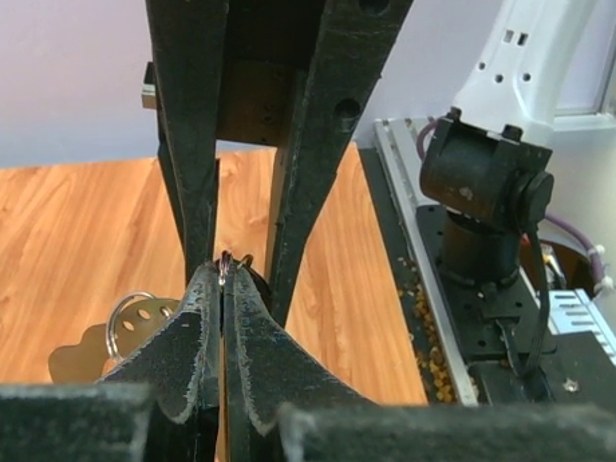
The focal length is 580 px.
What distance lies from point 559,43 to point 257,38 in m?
0.313

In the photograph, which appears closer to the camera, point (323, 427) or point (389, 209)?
point (323, 427)

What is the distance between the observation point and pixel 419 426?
3.5 cm

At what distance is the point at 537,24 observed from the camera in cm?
41.6

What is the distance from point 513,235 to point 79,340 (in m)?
0.366

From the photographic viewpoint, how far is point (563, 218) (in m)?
0.610

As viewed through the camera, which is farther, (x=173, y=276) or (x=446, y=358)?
(x=173, y=276)

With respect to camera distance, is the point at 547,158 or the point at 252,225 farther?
the point at 252,225

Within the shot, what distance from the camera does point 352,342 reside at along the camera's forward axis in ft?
1.585

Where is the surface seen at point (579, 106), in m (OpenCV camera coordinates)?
(0.348, -0.163, 0.797)

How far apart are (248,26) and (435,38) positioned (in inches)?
24.66

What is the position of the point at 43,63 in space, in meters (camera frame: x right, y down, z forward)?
(-0.347, -0.220, 0.713)

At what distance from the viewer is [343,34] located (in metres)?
0.151

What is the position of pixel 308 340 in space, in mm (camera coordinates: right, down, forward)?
(-1, 90, 485)

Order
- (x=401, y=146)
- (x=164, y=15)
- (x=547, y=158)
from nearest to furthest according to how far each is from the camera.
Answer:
(x=164, y=15) < (x=547, y=158) < (x=401, y=146)

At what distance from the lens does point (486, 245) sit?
19.56 inches

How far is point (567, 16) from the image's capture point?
0.408 metres

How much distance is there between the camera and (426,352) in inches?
19.53

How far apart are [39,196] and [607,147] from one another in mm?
678

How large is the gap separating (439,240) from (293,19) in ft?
1.420

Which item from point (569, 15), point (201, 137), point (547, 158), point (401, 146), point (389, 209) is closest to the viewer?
point (201, 137)

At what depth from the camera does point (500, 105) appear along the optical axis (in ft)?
1.431
